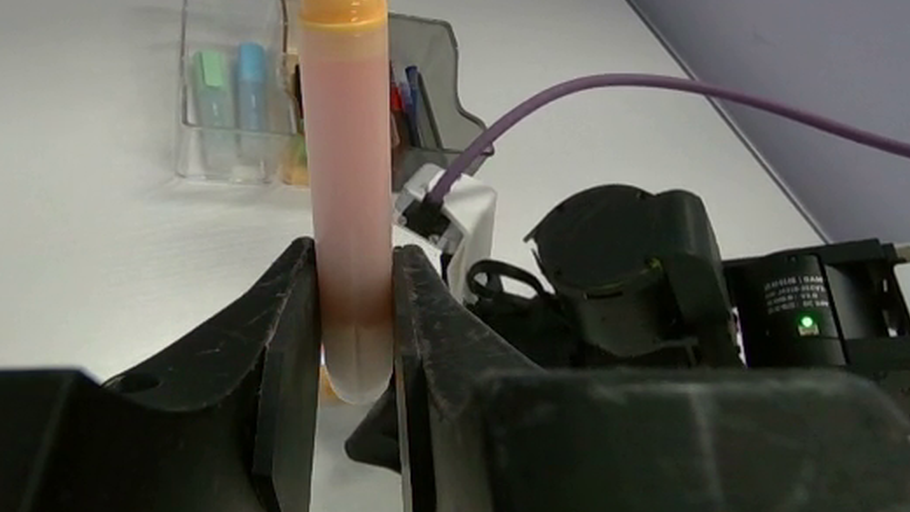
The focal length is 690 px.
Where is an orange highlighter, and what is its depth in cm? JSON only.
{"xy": [343, 13], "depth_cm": 9.7}
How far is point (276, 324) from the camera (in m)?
0.10
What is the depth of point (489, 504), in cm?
3.0
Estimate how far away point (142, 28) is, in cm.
58.4
